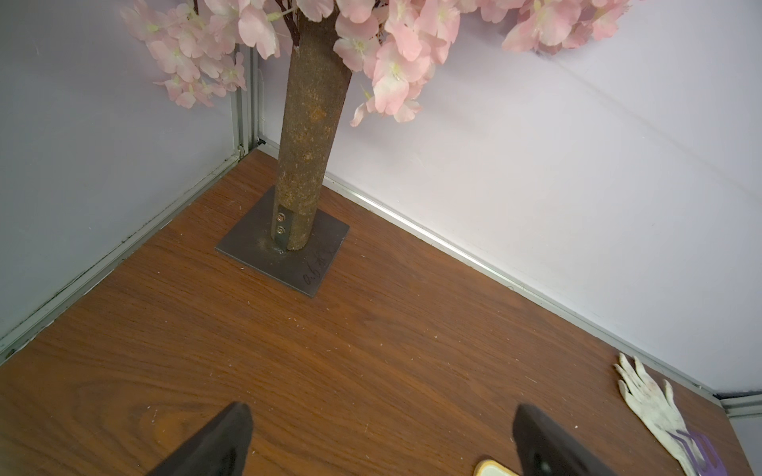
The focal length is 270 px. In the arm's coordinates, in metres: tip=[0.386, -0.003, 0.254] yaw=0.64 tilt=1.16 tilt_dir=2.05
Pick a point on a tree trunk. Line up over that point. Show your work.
Tree trunk: at (309, 156)
Spot straight below the gripper: (299, 451)
Offset right in the image ≈ -0.051 m (measured parallel to the ground, though from here the point appears right of the landing spot)
Offset up in the image ≈ 0.221 m
Image right, in the arm's axes = (cos(yaw), sin(yaw)) = (cos(0.64), sin(0.64)) = (0.802, 0.597)
Image up, in the arm's axes = (-sin(yaw), cos(yaw)) = (-0.597, 0.802)
Move = offset right × image right + offset up × image up = -0.051 × (0.802, 0.597) + 0.221 × (-0.597, 0.802) = (-0.173, 0.147) m
Target = tip + move = (0.386, -0.003) + (-0.173, 0.147) = (0.213, 0.144) m
Length of the move = √((-0.173)² + 0.147²) = 0.227 m
Lined up before the move (within 0.02 m)? 0.227 ≥ 0.02, so no
